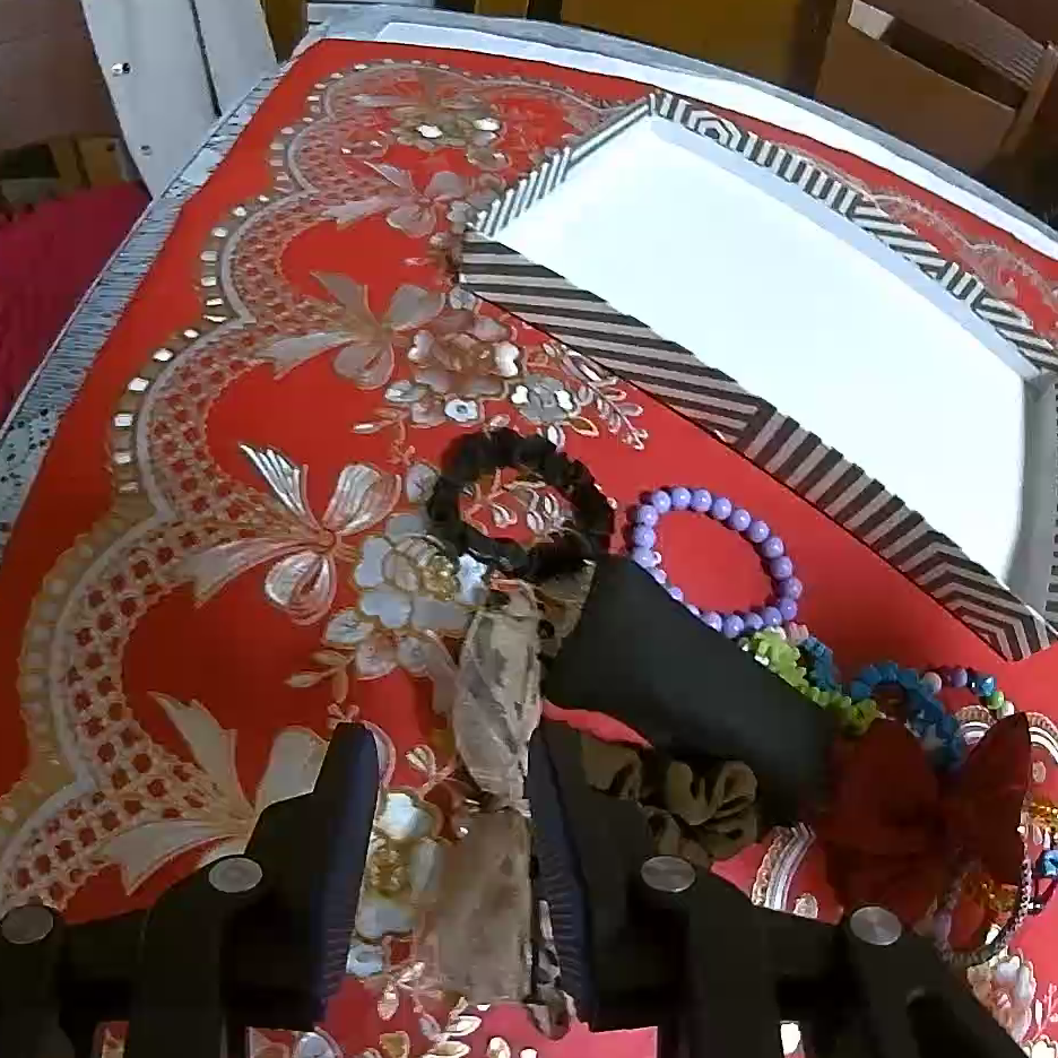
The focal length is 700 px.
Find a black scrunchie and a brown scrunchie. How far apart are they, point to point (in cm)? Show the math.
Black scrunchie: at (476, 456), depth ≈ 25.9 cm
Brown scrunchie: at (702, 813), depth ≈ 19.1 cm
Difference across the image ≈ 13.4 cm
Depth difference = 25.9 - 19.1 = 6.8 cm
Total distance = √(difference across the image² + depth difference²) = √(13.4² + 6.8²) = 15.0 cm
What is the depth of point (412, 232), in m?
0.327
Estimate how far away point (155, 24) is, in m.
0.590
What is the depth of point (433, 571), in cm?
25.0
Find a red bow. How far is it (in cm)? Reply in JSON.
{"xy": [896, 833], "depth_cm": 19.6}
